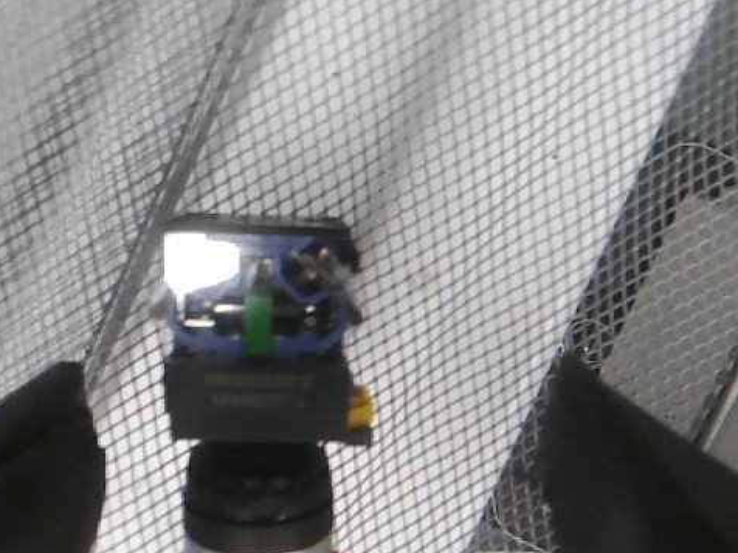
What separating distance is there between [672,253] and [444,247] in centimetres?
7.5

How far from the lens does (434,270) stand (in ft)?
0.81

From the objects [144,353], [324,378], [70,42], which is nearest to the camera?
[324,378]

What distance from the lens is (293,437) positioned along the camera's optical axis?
0.439ft

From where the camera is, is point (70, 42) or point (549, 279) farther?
point (549, 279)

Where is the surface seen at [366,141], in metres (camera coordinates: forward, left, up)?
(0.240, 0.001, 0.043)

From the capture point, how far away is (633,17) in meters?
0.24

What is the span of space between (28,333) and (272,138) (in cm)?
9.7

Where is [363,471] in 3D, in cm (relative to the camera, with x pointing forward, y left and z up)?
(25.3, 0.2, -6.4)

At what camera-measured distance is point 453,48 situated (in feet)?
0.79

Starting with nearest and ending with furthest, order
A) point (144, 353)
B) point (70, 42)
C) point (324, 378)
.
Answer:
1. point (324, 378)
2. point (70, 42)
3. point (144, 353)

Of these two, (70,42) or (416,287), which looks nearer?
(70,42)

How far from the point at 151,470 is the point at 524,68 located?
0.573ft

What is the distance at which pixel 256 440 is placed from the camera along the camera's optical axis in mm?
134

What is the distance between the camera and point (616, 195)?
25.0 centimetres

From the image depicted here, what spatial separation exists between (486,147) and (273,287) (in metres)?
0.12

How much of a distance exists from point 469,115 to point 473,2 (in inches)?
1.36

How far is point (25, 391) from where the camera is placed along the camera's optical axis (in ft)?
0.31

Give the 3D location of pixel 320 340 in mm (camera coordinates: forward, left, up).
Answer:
(137, 9, -11)

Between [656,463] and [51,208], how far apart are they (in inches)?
7.54

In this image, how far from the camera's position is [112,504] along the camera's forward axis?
24.6cm

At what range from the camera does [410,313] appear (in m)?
0.25

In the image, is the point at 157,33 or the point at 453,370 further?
the point at 453,370
